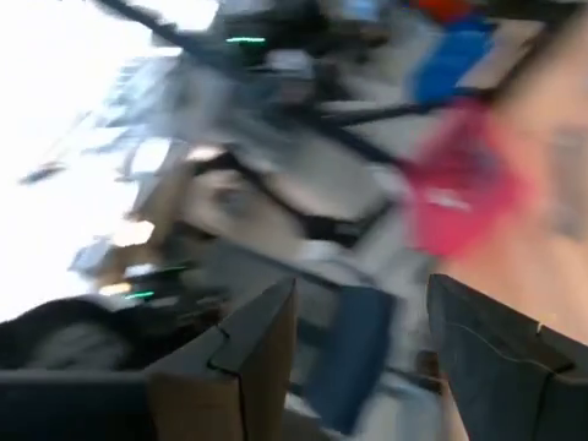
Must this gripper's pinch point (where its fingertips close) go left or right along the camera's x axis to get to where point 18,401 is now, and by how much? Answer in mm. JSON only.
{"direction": "left", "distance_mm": 43}

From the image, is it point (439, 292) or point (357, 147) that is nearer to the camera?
point (439, 292)

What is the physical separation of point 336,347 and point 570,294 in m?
1.164

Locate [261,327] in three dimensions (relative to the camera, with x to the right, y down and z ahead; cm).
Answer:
(-0.6, 1.9, 7.2)

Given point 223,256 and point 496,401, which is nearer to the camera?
point 496,401

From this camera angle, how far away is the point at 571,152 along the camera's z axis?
1.516ft

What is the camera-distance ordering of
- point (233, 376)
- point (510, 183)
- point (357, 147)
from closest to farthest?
point (233, 376), point (510, 183), point (357, 147)

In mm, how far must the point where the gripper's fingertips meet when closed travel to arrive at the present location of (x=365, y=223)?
850

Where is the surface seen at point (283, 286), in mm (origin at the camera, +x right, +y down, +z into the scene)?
(-2, 16, 96)

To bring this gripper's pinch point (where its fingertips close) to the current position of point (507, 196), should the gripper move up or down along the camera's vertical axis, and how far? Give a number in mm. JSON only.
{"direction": "up", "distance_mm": 52}

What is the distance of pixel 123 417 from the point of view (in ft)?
0.118

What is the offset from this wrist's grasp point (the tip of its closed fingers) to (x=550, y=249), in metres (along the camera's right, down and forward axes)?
(0.276, 0.014, 0.322)

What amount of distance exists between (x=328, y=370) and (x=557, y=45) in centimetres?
122.3

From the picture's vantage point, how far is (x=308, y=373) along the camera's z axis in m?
1.607

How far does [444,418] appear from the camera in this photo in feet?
1.557

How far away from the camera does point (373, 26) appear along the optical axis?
1.532ft

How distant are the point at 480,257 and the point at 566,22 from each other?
0.395 meters

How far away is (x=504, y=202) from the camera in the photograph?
0.531 m

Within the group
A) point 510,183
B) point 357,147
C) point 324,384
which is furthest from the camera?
point 324,384

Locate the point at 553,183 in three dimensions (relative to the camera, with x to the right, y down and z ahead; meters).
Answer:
(0.324, -0.047, 0.470)

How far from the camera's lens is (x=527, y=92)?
59.6 cm

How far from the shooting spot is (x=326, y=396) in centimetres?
136.7

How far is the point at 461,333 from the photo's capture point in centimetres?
8.2

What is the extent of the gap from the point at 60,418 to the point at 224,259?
164.9 centimetres

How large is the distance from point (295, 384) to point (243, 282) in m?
0.468

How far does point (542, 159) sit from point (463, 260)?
0.174 metres

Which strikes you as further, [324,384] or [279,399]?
[324,384]
